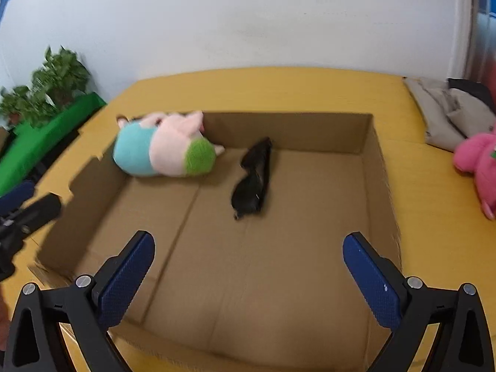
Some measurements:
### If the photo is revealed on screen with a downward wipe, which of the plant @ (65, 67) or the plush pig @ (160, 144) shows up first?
The plant

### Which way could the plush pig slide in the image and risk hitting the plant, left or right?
Left

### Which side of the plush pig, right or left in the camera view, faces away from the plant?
Right

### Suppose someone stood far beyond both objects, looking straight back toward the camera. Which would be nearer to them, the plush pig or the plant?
The plant

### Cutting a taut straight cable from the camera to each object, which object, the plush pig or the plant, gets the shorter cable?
The plush pig

